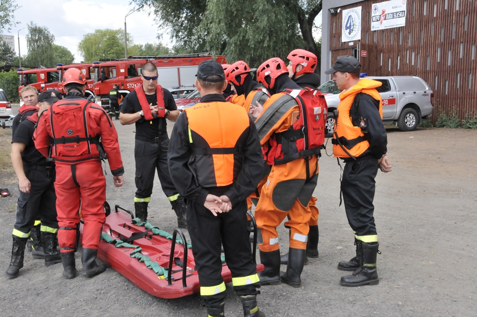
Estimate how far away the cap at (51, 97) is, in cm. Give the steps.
Edge pixels: (37, 97), (62, 97)
True span ~ 21.2 cm
Span in the image = 62 - 37 = 25 px
Focal length ~ 680 px
Distance = focal length * true span / span in the image = 680 * 21.2 / 25 = 576.6 cm
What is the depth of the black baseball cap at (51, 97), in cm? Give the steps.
Edge pixels: (37, 97), (62, 97)
True span ~ 21.2 cm
Span in the image = 62 - 37 = 25 px
Distance = focal length * true span / span in the image = 680 * 21.2 / 25 = 576.6 cm
